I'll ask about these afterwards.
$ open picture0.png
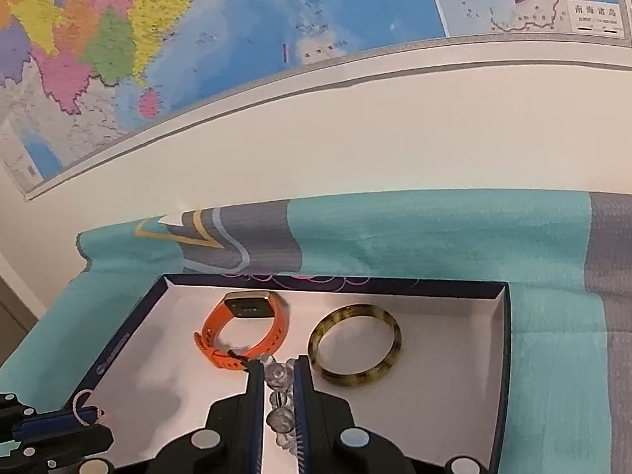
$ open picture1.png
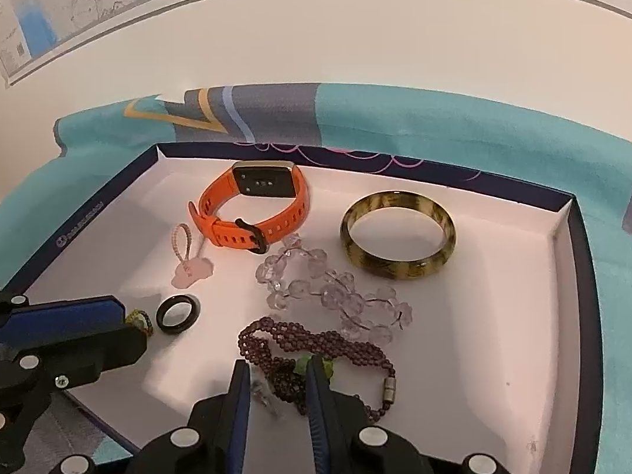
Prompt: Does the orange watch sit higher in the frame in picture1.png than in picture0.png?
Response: Yes

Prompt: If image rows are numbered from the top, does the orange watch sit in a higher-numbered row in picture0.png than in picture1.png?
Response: Yes

